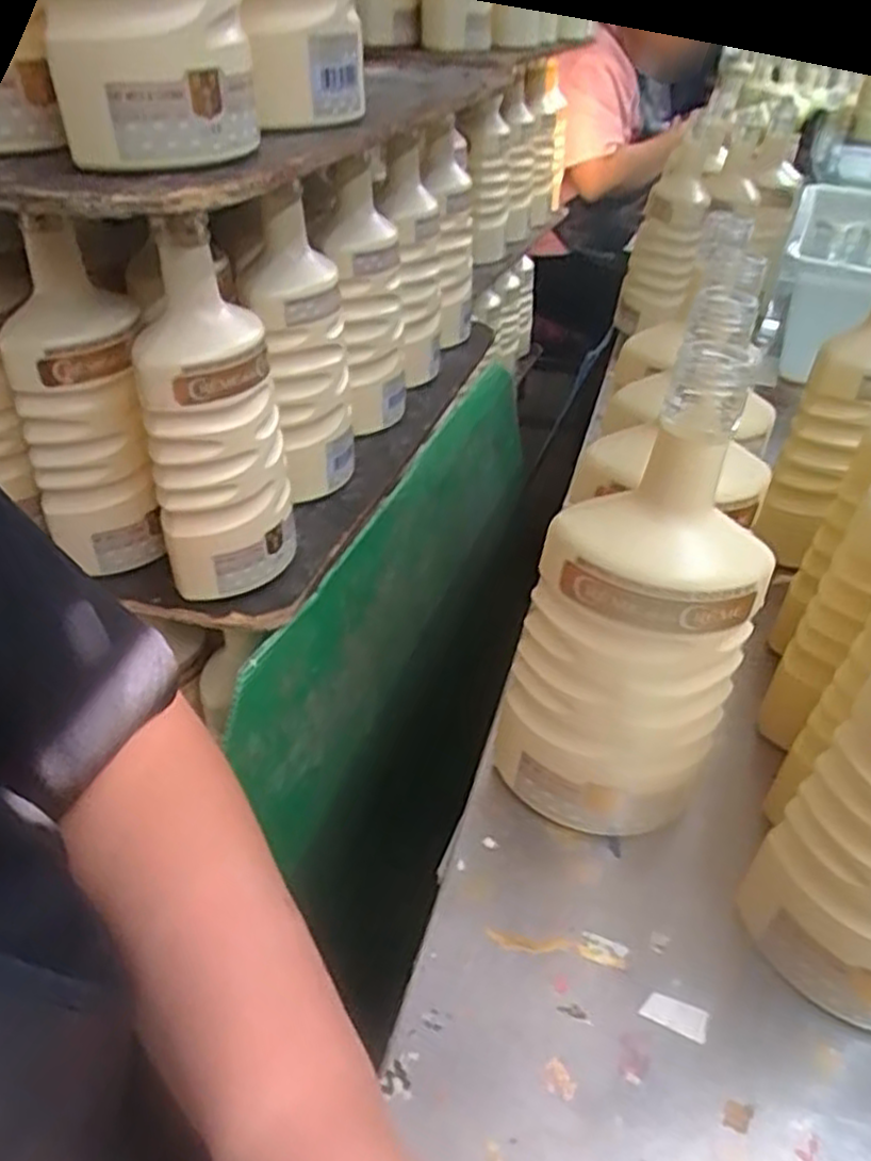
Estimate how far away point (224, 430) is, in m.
0.464
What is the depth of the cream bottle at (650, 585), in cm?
38.9
